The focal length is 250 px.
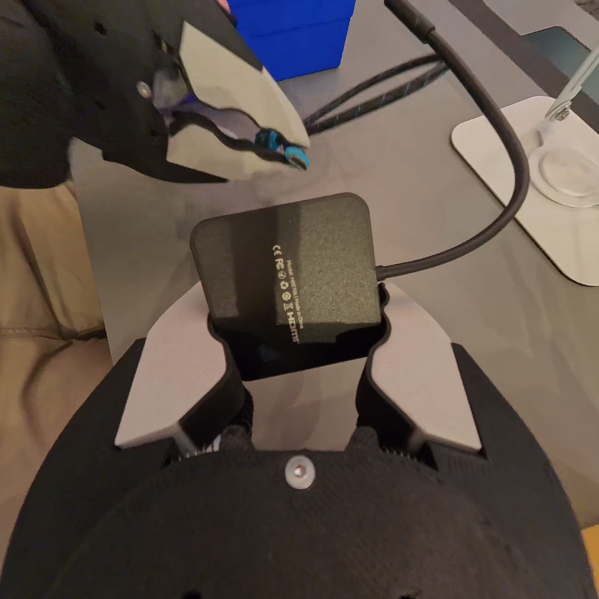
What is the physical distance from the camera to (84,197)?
260mm

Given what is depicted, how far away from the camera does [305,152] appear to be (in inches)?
11.29

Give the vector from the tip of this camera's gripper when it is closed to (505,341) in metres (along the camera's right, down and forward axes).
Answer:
(0.183, 0.047, 0.080)

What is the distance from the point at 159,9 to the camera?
0.112 meters

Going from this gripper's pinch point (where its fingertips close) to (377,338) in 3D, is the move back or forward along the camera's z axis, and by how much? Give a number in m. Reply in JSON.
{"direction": "back", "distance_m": 0.047}

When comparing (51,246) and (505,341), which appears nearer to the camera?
(505,341)

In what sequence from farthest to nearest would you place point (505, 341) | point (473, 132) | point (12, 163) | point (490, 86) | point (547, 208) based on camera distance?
point (490, 86), point (473, 132), point (547, 208), point (505, 341), point (12, 163)

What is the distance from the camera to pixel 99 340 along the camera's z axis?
11.28 inches

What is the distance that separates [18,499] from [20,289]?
17.8 cm

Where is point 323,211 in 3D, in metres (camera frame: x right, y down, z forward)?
(0.008, -0.029, 0.083)

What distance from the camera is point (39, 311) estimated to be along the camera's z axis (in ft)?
0.825

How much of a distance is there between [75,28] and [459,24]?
1.678 ft

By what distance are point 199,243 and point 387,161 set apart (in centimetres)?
28.0

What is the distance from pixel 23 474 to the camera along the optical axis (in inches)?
7.61

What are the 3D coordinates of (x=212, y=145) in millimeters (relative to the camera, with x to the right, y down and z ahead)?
(-55, -98, 159)

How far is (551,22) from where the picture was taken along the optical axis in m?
0.375

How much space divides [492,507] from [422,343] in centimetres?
4.5

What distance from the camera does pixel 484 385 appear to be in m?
0.072

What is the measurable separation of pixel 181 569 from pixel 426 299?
9.55 inches

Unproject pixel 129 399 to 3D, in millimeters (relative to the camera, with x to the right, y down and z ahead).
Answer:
(-44, 26, 66)

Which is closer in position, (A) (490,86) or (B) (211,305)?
(B) (211,305)

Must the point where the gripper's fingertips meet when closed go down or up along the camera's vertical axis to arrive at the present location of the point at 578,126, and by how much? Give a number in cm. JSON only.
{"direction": "up", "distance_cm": 19.7}

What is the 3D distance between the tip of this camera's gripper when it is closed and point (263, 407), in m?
0.118

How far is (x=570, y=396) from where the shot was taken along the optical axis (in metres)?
0.210

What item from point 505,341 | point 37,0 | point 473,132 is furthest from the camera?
point 473,132

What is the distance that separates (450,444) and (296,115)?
195 mm

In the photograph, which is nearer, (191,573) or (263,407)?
(191,573)
